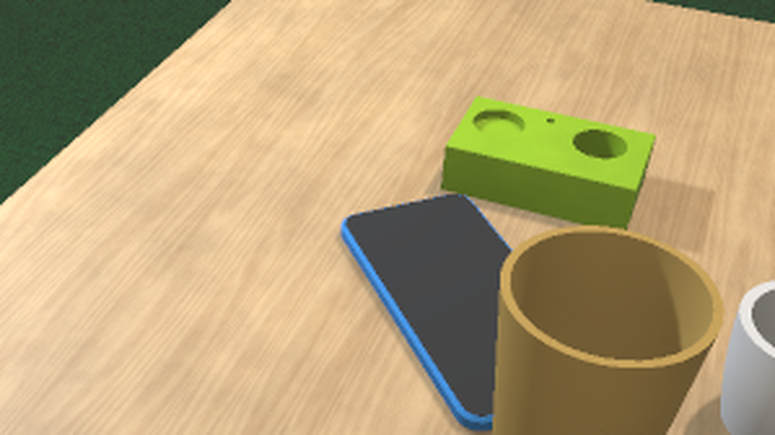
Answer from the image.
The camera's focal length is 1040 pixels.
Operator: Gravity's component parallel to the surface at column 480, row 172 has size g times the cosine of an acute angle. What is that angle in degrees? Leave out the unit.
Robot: 0
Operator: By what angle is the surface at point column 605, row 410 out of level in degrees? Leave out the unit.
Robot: 85
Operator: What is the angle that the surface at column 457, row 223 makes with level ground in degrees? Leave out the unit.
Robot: 0
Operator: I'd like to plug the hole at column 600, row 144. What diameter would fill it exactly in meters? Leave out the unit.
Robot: 0.027
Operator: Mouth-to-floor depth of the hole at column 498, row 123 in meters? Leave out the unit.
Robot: 0.005
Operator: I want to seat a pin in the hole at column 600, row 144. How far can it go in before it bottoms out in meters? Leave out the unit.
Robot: 0.014
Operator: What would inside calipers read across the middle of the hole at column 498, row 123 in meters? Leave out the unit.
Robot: 0.027
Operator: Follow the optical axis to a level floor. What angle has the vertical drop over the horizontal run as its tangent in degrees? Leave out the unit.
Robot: 36
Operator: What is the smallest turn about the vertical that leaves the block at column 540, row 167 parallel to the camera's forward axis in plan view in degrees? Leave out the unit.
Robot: 72
